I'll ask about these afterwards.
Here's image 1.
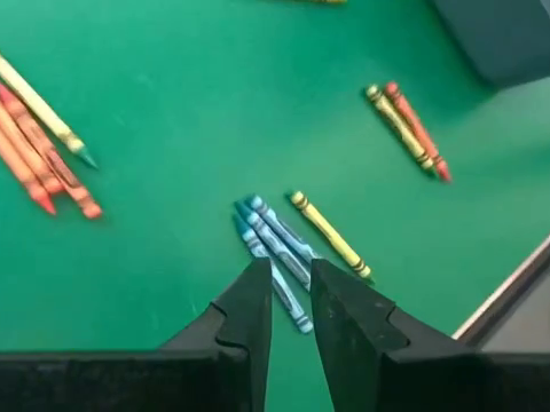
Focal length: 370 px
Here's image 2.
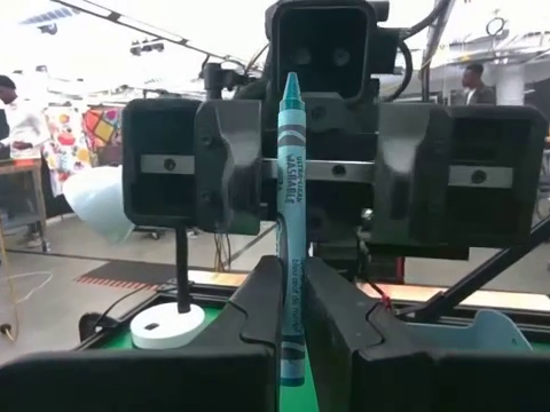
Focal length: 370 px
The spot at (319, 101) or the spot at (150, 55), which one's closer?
The spot at (319, 101)

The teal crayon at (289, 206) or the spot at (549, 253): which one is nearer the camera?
The teal crayon at (289, 206)

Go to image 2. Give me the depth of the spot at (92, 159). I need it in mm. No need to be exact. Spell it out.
Five thousand one hundred ninety-eight millimetres

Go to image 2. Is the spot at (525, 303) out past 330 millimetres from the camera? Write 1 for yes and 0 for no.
1

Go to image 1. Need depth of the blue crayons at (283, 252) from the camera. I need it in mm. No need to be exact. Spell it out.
Two hundred forty-five millimetres

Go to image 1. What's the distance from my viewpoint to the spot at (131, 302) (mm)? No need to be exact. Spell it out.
Two hundred sixteen millimetres

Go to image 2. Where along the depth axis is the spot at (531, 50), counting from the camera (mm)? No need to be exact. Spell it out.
Four thousand one hundred thirty-eight millimetres

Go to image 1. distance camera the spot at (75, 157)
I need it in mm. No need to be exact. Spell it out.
Two hundred fifteen millimetres

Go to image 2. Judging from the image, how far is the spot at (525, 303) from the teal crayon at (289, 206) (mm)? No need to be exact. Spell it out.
Seven hundred thirty-one millimetres

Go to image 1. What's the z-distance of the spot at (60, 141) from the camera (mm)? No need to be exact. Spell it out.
Two hundred thirteen millimetres

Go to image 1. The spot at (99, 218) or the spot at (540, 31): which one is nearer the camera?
The spot at (99, 218)

